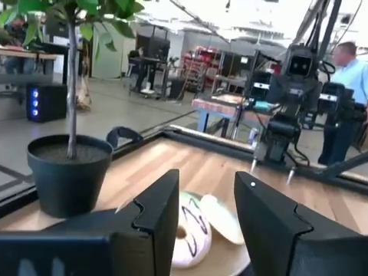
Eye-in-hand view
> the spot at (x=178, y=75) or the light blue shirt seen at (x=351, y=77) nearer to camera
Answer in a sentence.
Looking at the spot at (x=178, y=75) and the light blue shirt seen at (x=351, y=77), the camera sits closer to the light blue shirt seen at (x=351, y=77).
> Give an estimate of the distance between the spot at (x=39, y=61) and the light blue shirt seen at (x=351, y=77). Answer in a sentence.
Measured point to point, the spot at (x=39, y=61) and the light blue shirt seen at (x=351, y=77) are 382 cm apart.
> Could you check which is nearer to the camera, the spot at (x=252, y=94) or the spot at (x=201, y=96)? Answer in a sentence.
Of the spot at (x=201, y=96) and the spot at (x=252, y=94), the one nearer the lens is the spot at (x=252, y=94).
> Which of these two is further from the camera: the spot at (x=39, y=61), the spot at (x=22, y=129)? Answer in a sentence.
Depth comparison of the spot at (x=39, y=61) and the spot at (x=22, y=129): the farther is the spot at (x=39, y=61).
